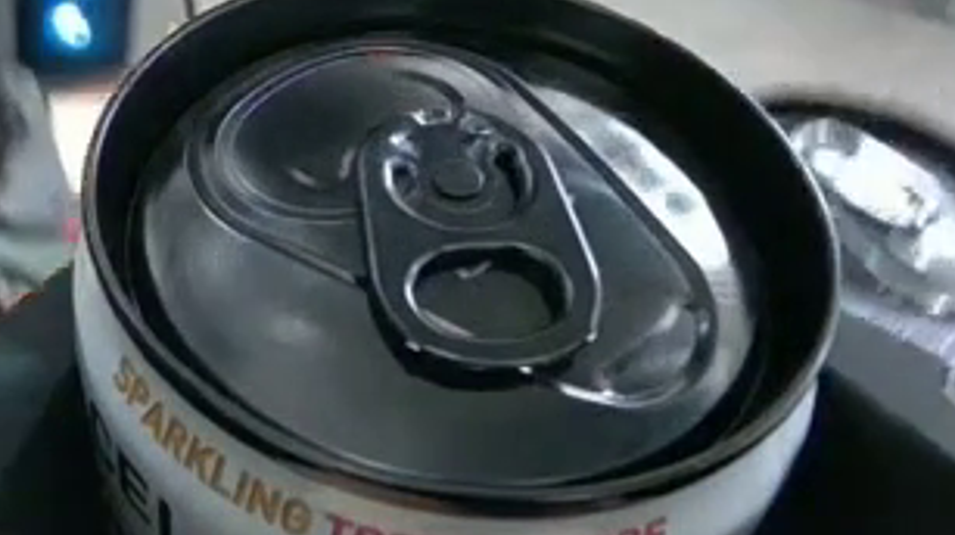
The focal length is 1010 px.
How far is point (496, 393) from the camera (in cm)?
6.5
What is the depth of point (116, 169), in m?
0.08
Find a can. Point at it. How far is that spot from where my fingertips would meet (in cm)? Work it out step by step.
Where the fingertips would meet: pixel (433, 292), depth ≈ 10.9 cm
Can: pixel (455, 272), depth ≈ 7.2 cm
Forward = object depth − fingertip depth = 7.2 − 10.9 = -3.7 cm
Right of the fingertips ≈ -0.2 cm
Down from the fingertips ≈ -0.8 cm
Total distance = √(forward² + right² + down²) = √((-3.7)² + (-0.2)² + (-0.8)²) = 3.8 cm
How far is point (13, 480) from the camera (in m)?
0.07
